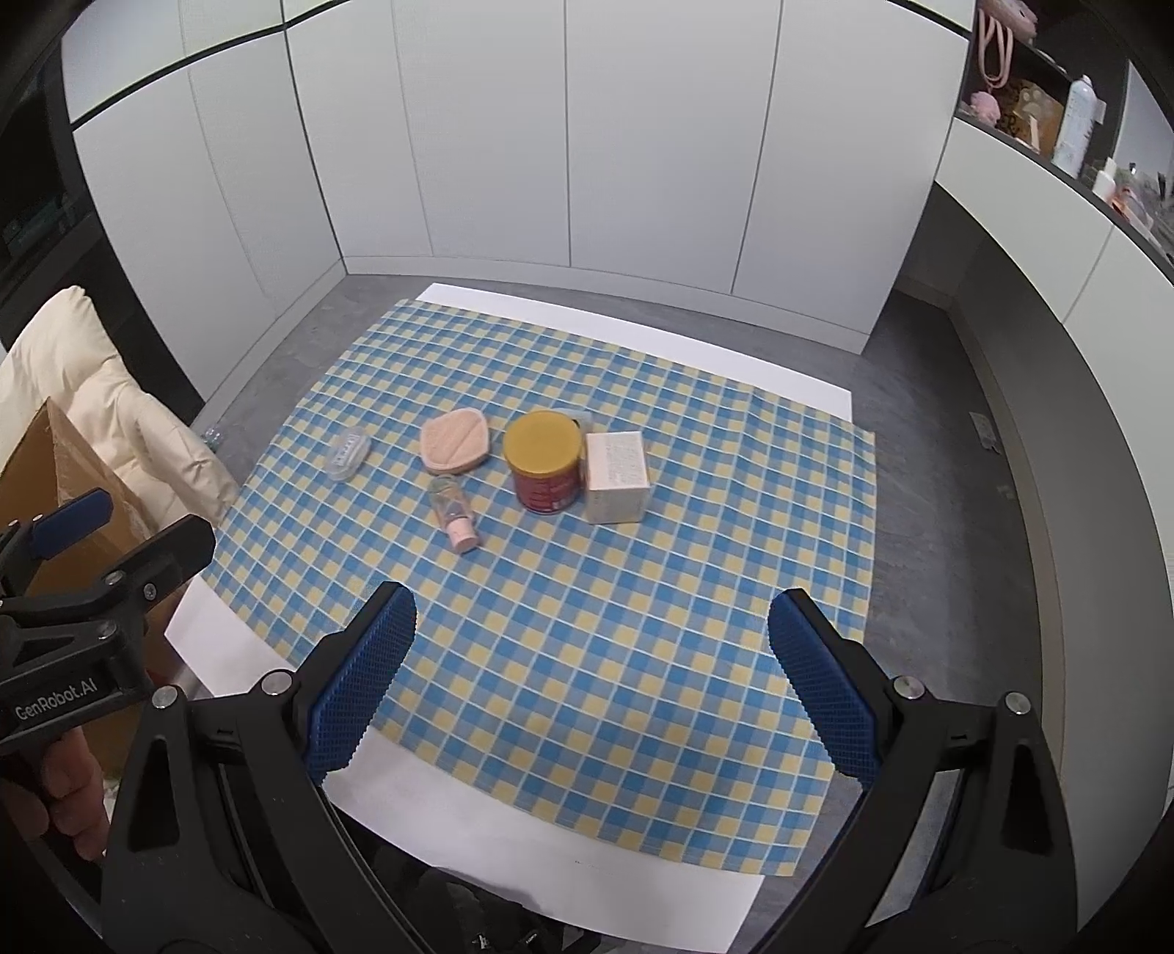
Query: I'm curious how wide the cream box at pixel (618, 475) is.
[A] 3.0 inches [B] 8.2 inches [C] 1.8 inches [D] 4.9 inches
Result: C
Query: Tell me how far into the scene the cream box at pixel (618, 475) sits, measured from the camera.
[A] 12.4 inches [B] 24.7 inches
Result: A
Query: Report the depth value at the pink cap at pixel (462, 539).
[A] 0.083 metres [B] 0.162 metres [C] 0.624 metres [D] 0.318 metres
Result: D
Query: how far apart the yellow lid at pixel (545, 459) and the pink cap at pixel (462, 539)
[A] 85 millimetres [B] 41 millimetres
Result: A
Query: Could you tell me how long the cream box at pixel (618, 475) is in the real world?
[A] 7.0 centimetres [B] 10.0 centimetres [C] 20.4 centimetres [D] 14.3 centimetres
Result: A
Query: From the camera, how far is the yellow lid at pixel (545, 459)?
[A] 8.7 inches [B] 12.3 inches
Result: B
